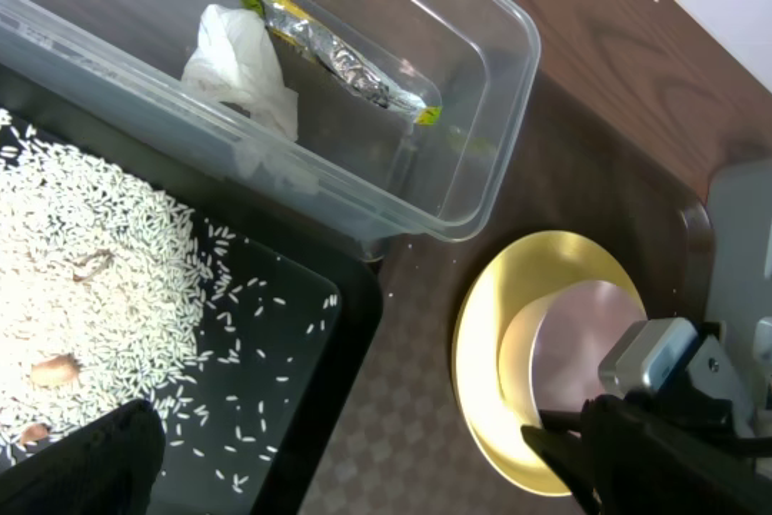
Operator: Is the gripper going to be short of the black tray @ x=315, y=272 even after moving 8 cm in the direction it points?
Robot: Yes
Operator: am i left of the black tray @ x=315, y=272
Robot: No
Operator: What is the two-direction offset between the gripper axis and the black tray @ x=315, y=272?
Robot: Left 3.2 cm / down 6.1 cm
